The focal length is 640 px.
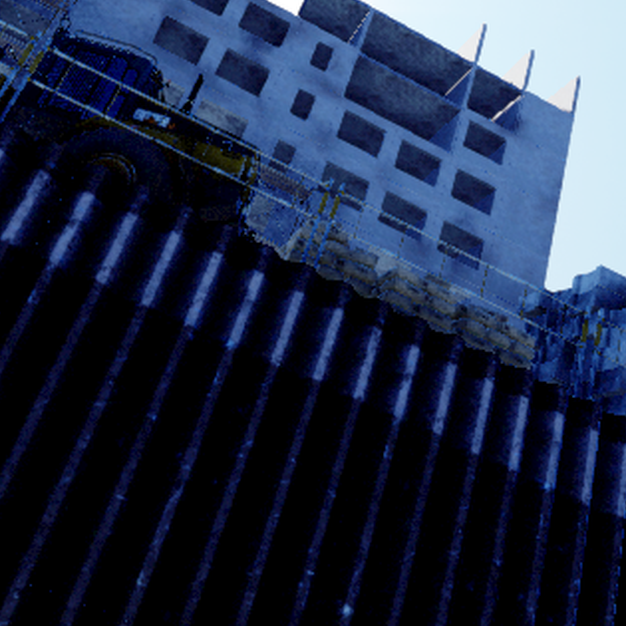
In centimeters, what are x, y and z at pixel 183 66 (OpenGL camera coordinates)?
(-751, 1410, -3539)

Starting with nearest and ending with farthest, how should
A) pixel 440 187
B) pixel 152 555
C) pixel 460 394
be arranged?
pixel 152 555, pixel 460 394, pixel 440 187

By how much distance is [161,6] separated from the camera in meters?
35.9

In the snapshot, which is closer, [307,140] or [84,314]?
[84,314]

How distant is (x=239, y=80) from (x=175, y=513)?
3796 centimetres

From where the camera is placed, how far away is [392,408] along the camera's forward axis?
23.5 feet

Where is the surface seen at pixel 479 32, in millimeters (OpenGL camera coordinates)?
(11364, 19740, -46221)

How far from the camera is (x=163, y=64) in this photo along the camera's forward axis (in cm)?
3490

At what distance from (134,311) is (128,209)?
1125mm

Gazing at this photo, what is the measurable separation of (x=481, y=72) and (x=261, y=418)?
43.8m

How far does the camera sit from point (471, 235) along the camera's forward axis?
132 ft

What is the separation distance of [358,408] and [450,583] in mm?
1989

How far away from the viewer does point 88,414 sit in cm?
583

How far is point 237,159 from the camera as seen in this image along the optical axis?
1014 cm

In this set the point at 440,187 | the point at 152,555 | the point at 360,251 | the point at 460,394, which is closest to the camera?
the point at 152,555

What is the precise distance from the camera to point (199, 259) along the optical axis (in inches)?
268

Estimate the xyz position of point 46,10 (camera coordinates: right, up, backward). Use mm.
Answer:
(-14644, 16572, -32921)

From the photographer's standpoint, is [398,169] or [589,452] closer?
[589,452]

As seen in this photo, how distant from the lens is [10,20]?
113 ft

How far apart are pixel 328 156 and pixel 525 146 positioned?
14.7m

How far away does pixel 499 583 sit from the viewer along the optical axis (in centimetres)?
721

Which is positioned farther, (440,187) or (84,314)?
(440,187)

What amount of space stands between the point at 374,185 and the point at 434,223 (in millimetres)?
4287
